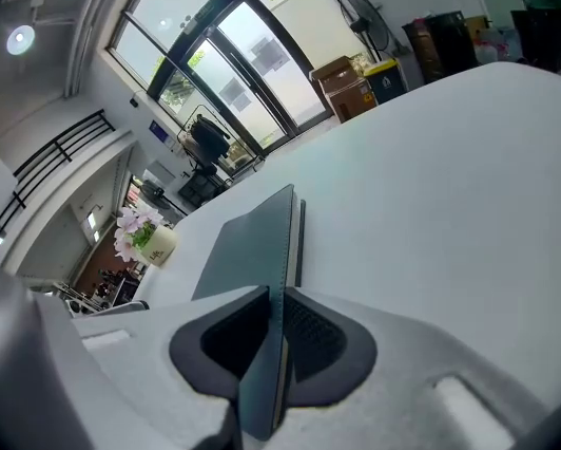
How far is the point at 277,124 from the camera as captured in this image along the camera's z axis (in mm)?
2452

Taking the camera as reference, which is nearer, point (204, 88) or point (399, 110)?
point (399, 110)

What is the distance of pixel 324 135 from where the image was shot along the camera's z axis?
277mm

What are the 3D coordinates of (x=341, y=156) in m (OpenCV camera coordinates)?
(0.087, -0.096, 0.208)

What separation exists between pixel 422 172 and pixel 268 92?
2850 mm

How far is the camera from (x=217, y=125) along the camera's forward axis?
98.00 inches

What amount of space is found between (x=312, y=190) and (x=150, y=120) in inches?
152.81

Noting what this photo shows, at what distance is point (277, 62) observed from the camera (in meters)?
1.687

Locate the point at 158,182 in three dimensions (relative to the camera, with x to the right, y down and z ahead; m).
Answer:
(-2.861, -0.948, 3.111)

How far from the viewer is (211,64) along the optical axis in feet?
5.667

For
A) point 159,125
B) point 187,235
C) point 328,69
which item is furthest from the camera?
point 159,125

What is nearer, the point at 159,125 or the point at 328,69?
the point at 328,69

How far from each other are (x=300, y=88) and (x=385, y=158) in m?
2.722

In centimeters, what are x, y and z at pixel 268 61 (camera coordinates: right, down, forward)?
(-17.1, -241.4, 168.2)

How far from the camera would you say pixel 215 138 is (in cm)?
224.4

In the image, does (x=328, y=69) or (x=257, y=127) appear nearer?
(x=328, y=69)

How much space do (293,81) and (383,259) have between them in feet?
9.306

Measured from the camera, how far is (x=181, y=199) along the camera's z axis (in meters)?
3.451

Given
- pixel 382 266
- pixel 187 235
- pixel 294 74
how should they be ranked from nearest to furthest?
pixel 382 266
pixel 187 235
pixel 294 74

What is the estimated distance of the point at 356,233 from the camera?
0.434ft

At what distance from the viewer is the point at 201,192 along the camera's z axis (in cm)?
341.5

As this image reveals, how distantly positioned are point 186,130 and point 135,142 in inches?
63.46

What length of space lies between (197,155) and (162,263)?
2.762 m
